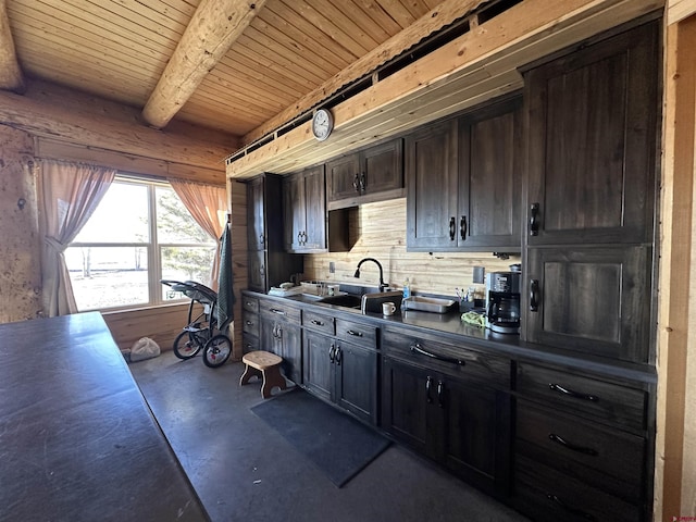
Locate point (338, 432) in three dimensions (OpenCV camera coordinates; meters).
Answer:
(-0.07, 1.35, 2.26)

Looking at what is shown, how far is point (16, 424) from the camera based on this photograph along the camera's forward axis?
81cm

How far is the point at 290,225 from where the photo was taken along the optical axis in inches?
137

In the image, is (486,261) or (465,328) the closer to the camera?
(465,328)

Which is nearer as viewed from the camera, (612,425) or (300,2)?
(612,425)

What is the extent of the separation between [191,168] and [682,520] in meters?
5.04

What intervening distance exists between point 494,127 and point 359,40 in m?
1.35

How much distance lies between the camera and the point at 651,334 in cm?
121

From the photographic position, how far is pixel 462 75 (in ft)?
4.99

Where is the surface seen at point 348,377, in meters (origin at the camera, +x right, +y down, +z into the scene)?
(0.00, 0.95, 2.34)

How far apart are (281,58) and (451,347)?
2731mm

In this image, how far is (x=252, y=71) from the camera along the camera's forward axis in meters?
2.74

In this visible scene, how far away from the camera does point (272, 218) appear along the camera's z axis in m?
3.52

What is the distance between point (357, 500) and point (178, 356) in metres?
2.98

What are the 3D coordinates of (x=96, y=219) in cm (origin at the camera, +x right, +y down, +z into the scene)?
(-306, -51, 349)

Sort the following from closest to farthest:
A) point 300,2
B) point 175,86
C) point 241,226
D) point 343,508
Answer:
1. point 343,508
2. point 300,2
3. point 175,86
4. point 241,226

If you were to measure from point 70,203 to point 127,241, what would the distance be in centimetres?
70

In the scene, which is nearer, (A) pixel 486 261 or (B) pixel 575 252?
(B) pixel 575 252

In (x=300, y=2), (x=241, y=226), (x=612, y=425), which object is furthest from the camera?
(x=241, y=226)

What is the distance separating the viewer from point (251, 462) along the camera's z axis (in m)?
1.94

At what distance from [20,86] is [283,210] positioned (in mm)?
2685

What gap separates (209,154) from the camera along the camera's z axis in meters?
4.11

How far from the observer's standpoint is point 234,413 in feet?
8.21
